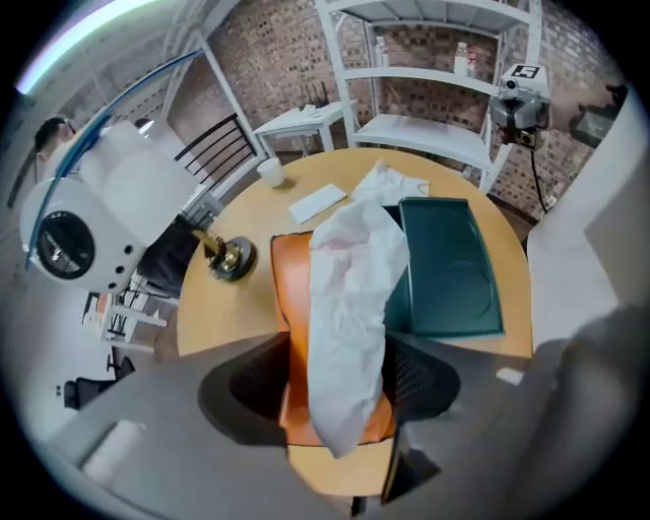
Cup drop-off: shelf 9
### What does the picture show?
A fisheye view of a round wooden table holding crumpled white paper, an orange item, a dark green tray-like object and a white cup, with white shelves and a brick wall behind.

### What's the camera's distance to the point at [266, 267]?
327 mm

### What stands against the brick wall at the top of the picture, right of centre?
A white shelving unit.

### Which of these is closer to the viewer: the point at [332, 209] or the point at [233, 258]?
the point at [233, 258]

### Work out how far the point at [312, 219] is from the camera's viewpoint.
367 mm

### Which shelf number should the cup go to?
The cup should go to shelf 9.

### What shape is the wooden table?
Round.

